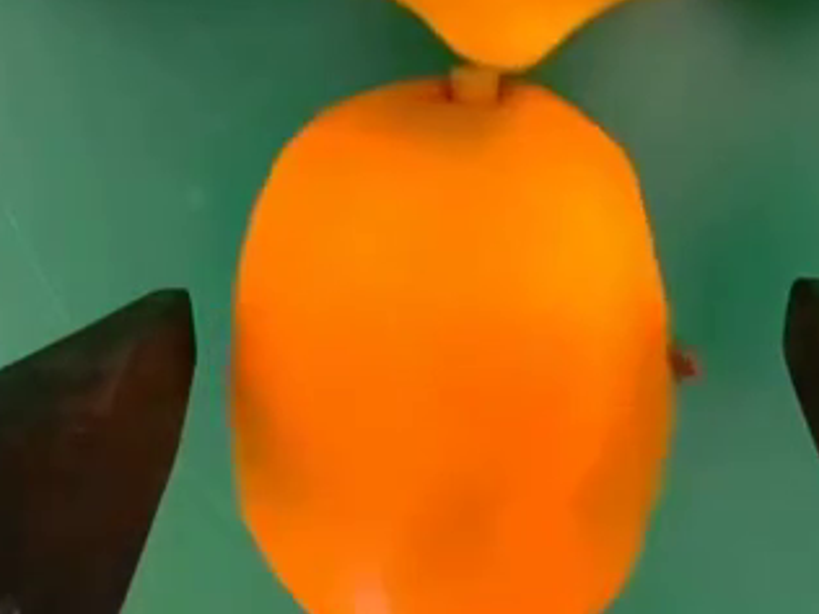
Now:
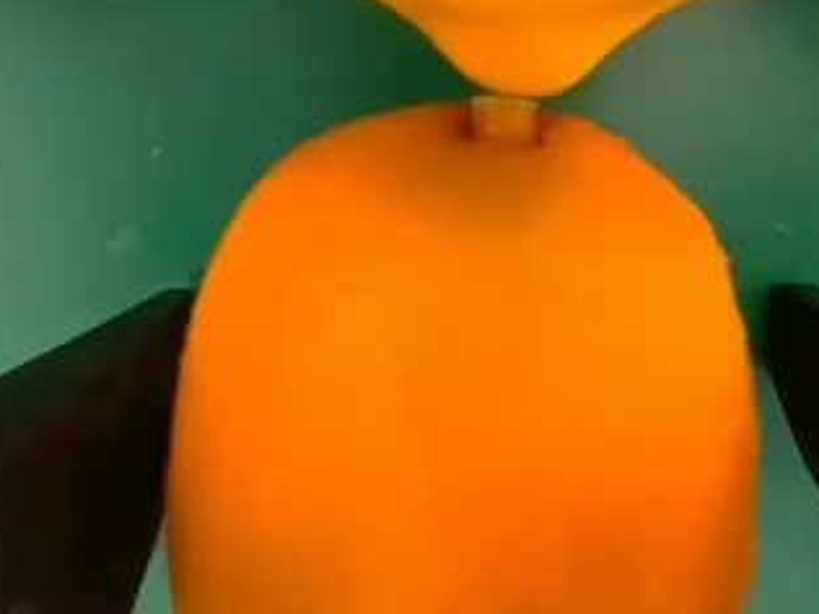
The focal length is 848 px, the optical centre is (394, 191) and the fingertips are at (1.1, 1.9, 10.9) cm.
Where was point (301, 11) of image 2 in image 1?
[339, 18]
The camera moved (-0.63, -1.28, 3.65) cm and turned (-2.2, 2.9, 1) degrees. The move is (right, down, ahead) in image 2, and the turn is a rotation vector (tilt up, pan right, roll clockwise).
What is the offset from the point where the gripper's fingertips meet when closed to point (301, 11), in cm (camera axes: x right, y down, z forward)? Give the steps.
Same point in image 1: (339, 18)
Lens distortion: small
With the camera's turn undone = (339, 18) rotated by (2.2, -2.9, -1) degrees = (292, -16)
Parallax in y = -16 − 11 = -27 px
Pixels from centre = -16 − 191 = -207 px
Depth = (focal length × move down − pixels from centre × move ahead) / parallax = (848 × (-1.28) − (-207) × 3.65) / (-27) = (-1085.44 − (-755.55)) / (-27) = -329.89 / (-27) = 12.2 cm
Right of the camera = (x − centre x) × depth / focal length = (301 − 394) × 12.2 / 848 = -1.3 cm
Down from the camera = (y − centre y) × depth / focal length = (11 − 191) × 12.2 / 848 = -2.6 cm
Offset = (right, down, depth) − fingertips = (-1.3, -2.6, 12.2) − (1.1, 1.9, 10.9) = (-2.4, -4.5, 1.3) cm
If I closed now, would that point be between the fingertips? no
